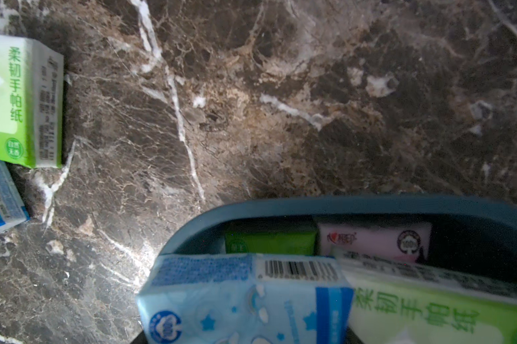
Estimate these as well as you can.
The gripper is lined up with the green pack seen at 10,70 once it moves 14 cm left and 9 cm up.
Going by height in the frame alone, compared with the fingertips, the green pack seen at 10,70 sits higher.
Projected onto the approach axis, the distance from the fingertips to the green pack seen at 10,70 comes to 9 cm.
